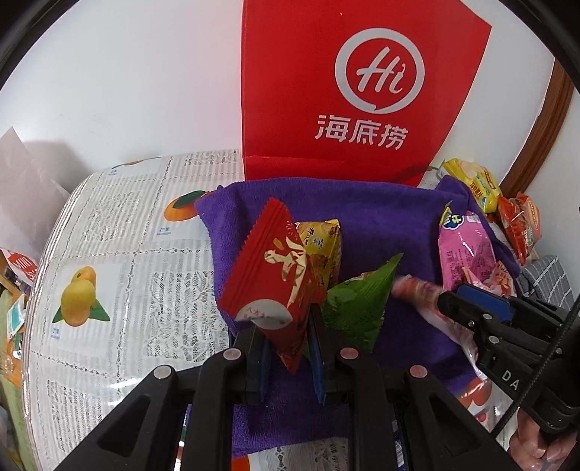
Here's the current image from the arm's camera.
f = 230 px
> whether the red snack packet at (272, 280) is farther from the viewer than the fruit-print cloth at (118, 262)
No.
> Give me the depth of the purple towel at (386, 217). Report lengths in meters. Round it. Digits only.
0.24
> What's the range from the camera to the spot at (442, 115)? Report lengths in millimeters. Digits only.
175
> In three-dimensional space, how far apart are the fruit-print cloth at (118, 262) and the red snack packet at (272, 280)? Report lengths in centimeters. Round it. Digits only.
19
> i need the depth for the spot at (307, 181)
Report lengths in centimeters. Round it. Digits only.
22
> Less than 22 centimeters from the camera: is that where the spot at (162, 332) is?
Yes.
